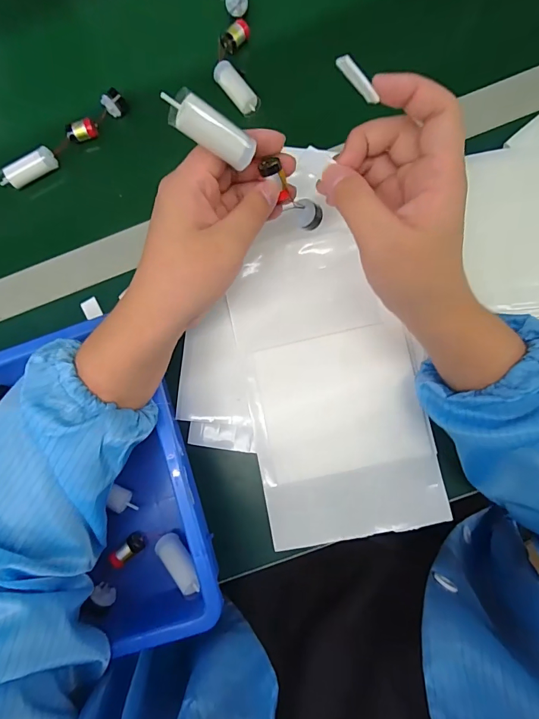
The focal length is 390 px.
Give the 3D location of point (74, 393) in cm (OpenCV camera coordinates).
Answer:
(-12.1, 2.1, 24.4)

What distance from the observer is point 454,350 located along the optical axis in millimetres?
268

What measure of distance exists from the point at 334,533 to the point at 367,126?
0.305 m

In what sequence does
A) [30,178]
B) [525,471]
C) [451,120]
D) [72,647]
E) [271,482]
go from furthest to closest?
[30,178] → [271,482] → [525,471] → [72,647] → [451,120]

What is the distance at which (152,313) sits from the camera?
0.246 meters

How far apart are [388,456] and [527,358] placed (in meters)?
0.133

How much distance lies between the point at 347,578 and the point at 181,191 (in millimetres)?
363

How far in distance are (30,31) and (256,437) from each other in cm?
92.0

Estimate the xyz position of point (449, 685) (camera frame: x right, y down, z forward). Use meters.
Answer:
(0.109, 0.197, 0.237)

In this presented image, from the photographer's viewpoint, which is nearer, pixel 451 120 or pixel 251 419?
pixel 451 120

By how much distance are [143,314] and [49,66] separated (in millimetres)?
897

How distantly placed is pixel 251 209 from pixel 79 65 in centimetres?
89.3

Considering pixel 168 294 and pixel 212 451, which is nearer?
pixel 168 294

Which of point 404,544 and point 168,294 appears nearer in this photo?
point 168,294

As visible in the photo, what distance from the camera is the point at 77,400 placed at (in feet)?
0.795

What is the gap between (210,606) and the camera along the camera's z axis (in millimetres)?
277

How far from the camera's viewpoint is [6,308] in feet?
1.311

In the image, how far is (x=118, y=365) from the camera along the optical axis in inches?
9.92

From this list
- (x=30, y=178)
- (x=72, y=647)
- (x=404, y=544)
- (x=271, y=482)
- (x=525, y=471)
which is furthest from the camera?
(x=404, y=544)

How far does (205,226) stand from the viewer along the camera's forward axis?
0.251 m

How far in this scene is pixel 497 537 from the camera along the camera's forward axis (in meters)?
0.449

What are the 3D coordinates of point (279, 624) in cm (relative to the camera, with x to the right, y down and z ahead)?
(0.8, 21.4, 31.7)

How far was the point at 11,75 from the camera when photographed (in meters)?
0.761
